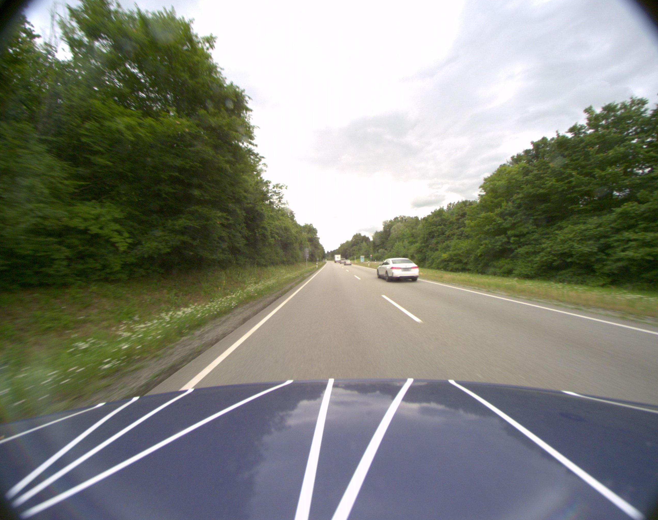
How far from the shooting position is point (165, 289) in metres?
9.62

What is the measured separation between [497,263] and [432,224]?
22299 millimetres

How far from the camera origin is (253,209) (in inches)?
698

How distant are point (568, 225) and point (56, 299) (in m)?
27.0

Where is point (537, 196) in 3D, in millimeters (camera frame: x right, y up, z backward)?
(17577, 5362, -19552)

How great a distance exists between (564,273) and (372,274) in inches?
550

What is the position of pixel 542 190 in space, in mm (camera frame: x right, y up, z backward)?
(17435, 5705, -19000)

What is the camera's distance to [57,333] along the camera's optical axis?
205 inches

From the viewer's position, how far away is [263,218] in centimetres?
1991

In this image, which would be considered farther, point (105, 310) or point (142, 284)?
point (142, 284)

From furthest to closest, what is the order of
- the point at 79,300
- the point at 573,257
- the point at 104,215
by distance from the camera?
the point at 573,257 → the point at 104,215 → the point at 79,300

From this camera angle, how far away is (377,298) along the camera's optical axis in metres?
9.60

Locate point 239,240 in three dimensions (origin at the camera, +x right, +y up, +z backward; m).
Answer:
(-6.72, 1.43, -17.63)

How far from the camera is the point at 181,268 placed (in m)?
10.1

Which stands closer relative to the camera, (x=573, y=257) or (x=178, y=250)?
(x=178, y=250)

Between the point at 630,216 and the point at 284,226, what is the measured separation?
2862 centimetres

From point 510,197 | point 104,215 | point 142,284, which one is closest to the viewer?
point 104,215

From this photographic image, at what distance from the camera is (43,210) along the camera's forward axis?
6105mm

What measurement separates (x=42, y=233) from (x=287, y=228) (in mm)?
25808

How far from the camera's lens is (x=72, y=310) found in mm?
6111

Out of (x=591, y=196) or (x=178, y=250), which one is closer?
(x=178, y=250)

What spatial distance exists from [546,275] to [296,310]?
19644 millimetres

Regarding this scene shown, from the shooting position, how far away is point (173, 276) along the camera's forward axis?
36.1 ft
